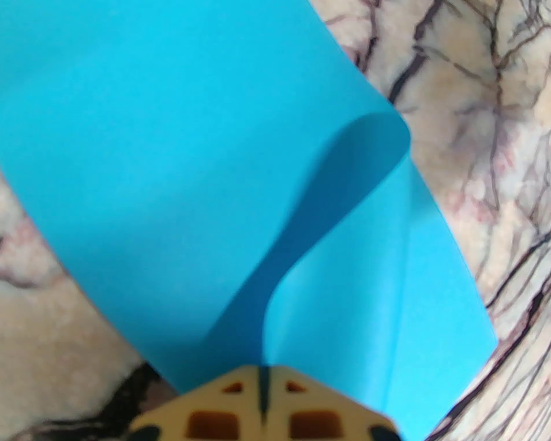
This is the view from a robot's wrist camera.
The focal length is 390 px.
Report the depth value at the surface at (x=457, y=229). Report lengths in centimetres. Write numbers in words.
Answer:
thirteen centimetres
Report the depth value at the surface at (x=144, y=41). Report lengths in centimetres. Write numbers in words.
Answer:
eight centimetres
Report the depth value at the surface at (x=447, y=439). Report lengths in centimetres. Write numbers in words.
Answer:
thirteen centimetres
Report the depth value at the surface at (x=456, y=208). Report lengths in centimetres. Write numbers in words.
Answer:
thirteen centimetres
Report the depth value at the surface at (x=38, y=184). Report lengths in centimetres. Write numbers in words.
Answer:
eight centimetres
Report the depth value at the surface at (x=238, y=301). Report lengths in centimetres. Write numbers in words.
Answer:
nine centimetres
Could you estimate how far the surface at (x=323, y=100) is from the camera, in centimetres? Write numbers in words.
Answer:
ten centimetres
